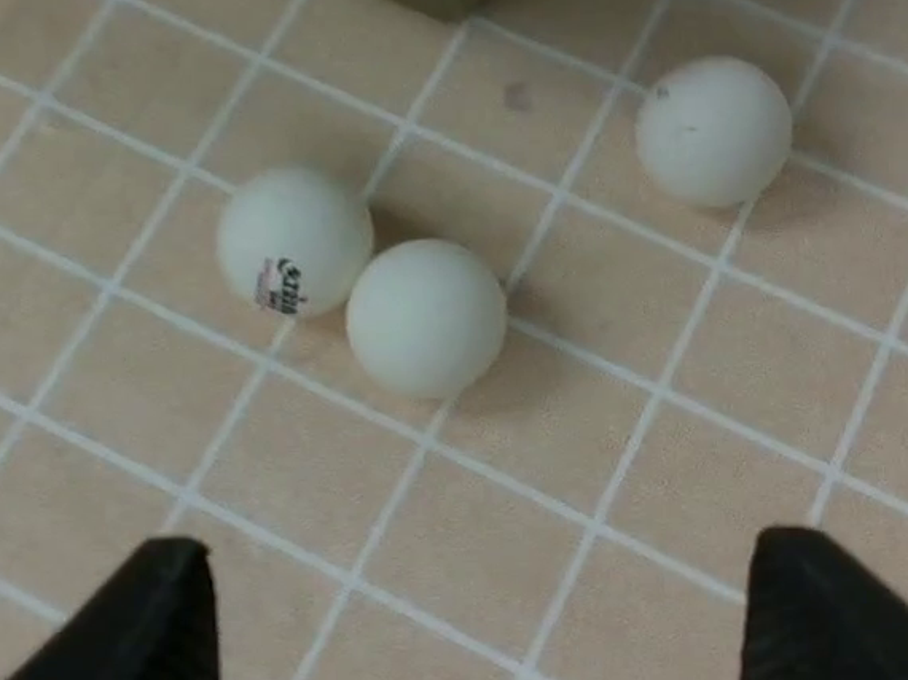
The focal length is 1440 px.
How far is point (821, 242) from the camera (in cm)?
39.3
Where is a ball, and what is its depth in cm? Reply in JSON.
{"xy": [426, 311], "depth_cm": 34.5}
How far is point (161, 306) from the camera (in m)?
0.39
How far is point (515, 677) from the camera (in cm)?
34.9
